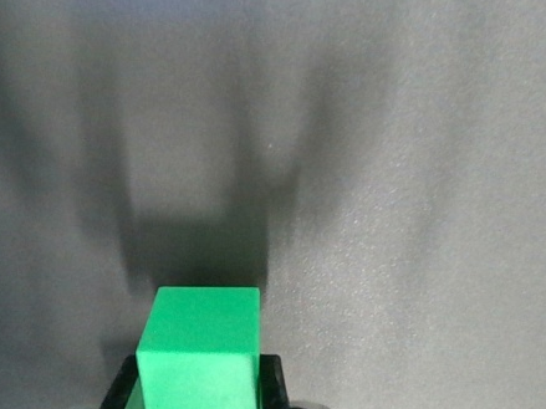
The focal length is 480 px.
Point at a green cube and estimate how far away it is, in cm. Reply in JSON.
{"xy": [199, 362], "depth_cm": 13.8}
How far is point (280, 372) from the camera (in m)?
0.146
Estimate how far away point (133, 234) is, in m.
0.171
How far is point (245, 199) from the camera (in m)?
0.161
